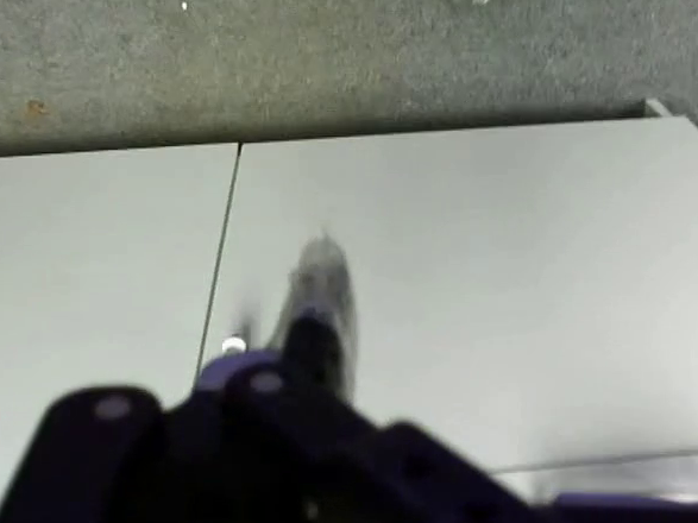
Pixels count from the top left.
Tell me the distance between the camera and pixel (x=164, y=354).
71.7 cm
What distance is pixel (x=318, y=348) from the camera at?
13.0 cm
If you stretched a string from pixel (x=164, y=354) straight to pixel (x=318, y=348), how long would it be?
60.7 cm
What distance is pixel (x=469, y=378) from the camera at?
65.5 cm
Estimate how far from the lens pixel (x=353, y=52) is.
105.4 cm
Tell me the distance from the viewpoint to pixel (x=246, y=155).
101.6 cm
